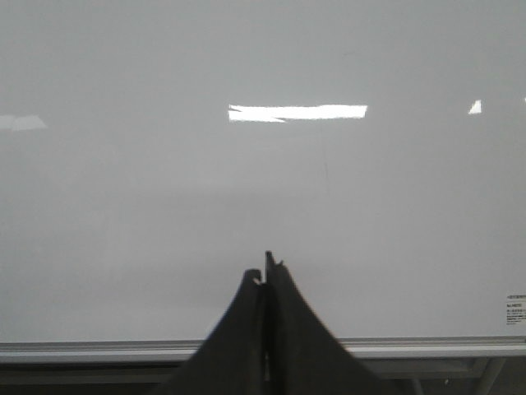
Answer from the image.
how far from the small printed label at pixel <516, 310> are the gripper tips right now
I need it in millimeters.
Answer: 339 mm
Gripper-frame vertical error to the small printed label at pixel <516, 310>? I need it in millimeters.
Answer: 157 mm down
